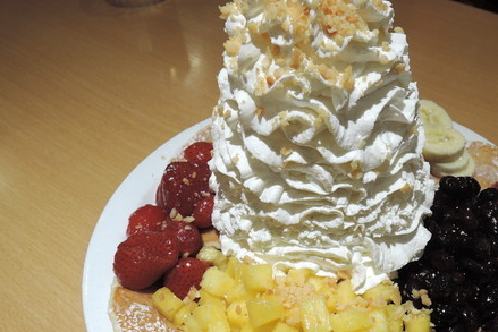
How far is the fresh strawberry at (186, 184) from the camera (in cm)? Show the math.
Edge pixels: (183, 159), (183, 216)
Physical size ≈ 3.1 cm
Size in the image = 216 - 159 = 57 px
Focal length ≈ 500 px
Distance = focal length × physical size / size in the image = 500 × 3.1 / 57 = 27.2 cm
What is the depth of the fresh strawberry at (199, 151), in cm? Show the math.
Edge pixels: (183, 152), (212, 152)
Physical size ≈ 1.7 cm
Size in the image = 212 - 183 = 29 px
Distance = focal length × physical size / size in the image = 500 × 1.7 / 29 = 29.3 cm
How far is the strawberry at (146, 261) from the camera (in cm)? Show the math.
Edge pixels: (113, 259), (178, 259)
Physical size ≈ 3.1 cm
Size in the image = 178 - 113 = 65 px
Distance = focal length × physical size / size in the image = 500 × 3.1 / 65 = 23.8 cm
